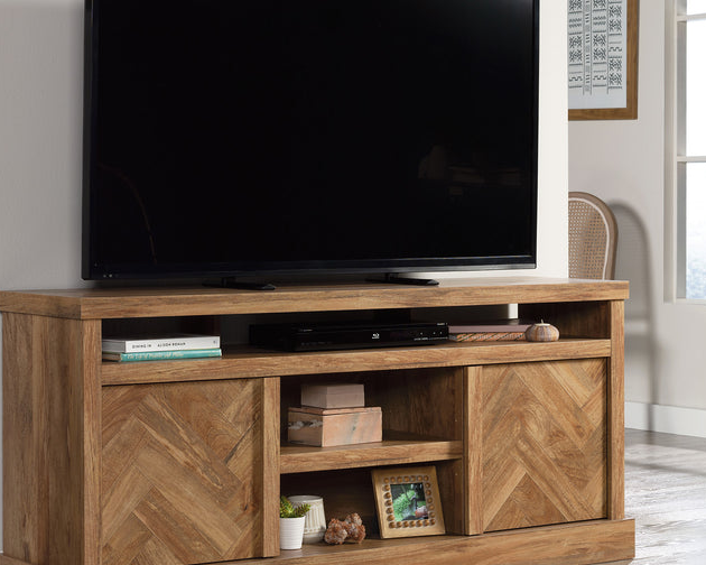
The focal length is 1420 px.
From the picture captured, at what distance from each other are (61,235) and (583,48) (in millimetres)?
3558

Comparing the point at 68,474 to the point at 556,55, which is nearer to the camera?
the point at 68,474

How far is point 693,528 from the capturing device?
4.07 metres

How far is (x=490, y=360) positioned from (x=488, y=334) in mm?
117

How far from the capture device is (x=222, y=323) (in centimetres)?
363

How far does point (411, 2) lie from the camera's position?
11.9ft

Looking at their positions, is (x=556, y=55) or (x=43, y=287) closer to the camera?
(x=43, y=287)

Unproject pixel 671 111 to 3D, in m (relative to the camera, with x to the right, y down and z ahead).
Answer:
(1.35, -0.73, 6.09)

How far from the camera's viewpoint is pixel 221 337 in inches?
141

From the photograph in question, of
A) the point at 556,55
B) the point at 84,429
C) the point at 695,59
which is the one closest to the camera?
the point at 84,429

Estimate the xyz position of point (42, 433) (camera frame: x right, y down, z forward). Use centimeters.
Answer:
(-70, 34, 314)

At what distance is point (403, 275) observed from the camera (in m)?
3.90

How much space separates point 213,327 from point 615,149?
10.7 ft

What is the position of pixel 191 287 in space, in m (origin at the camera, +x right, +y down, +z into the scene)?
(-0.40, 0.01, 3.49)

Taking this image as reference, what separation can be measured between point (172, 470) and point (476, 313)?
49.8 inches

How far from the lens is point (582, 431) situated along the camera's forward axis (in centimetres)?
371

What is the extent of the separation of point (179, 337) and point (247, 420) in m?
0.25

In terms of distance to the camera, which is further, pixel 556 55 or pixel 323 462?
pixel 556 55

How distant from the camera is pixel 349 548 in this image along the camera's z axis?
3.39 metres

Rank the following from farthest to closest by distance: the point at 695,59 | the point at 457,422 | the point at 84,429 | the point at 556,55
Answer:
the point at 695,59, the point at 556,55, the point at 457,422, the point at 84,429

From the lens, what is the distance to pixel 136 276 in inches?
127

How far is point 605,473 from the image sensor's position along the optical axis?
3771 mm

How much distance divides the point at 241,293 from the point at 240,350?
210 mm
